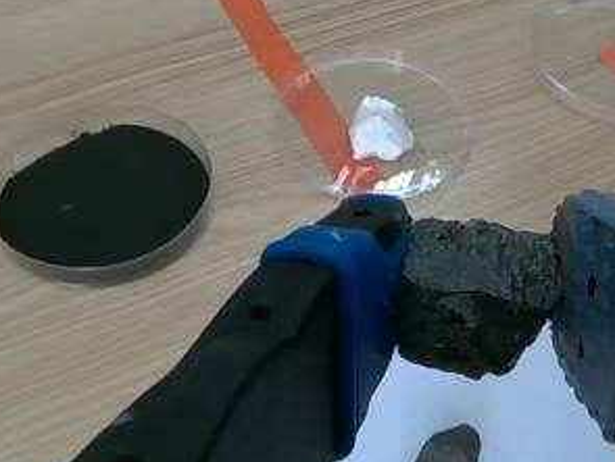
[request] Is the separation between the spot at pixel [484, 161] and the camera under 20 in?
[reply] yes
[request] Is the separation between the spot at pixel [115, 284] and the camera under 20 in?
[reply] yes
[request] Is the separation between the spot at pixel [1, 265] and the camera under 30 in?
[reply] yes
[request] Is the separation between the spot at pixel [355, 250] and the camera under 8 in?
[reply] yes
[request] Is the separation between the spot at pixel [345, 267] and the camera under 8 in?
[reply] yes
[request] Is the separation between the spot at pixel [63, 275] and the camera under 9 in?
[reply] no
